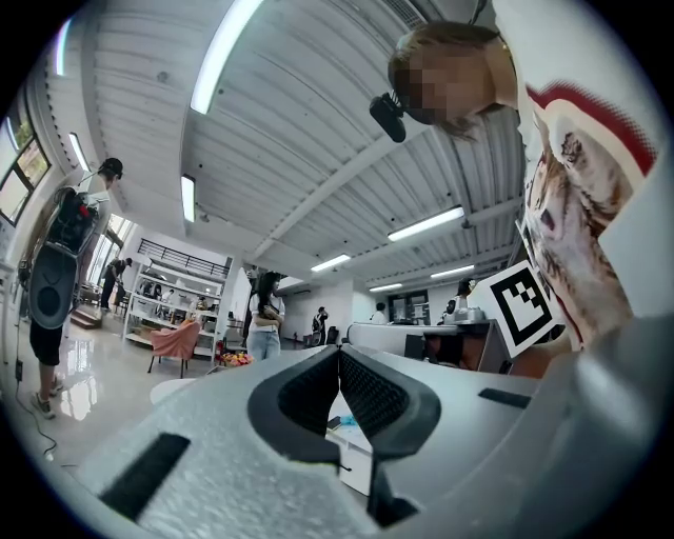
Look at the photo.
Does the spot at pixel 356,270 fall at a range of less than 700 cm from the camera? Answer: Yes
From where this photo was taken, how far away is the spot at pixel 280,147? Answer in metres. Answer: It's roughly 1.575 m from the lens.
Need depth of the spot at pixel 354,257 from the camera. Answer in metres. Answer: Approximately 4.185 m.
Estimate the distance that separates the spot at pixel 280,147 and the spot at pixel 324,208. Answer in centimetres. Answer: Straight line: 120.4 cm.
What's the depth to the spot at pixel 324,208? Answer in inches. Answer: The depth is 102.2 in.
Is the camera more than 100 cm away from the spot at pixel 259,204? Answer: Yes
